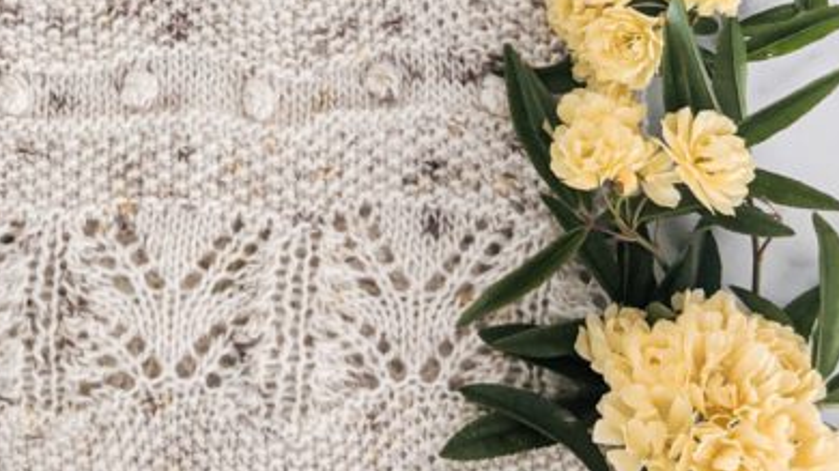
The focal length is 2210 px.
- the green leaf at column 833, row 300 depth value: 55.0 centimetres
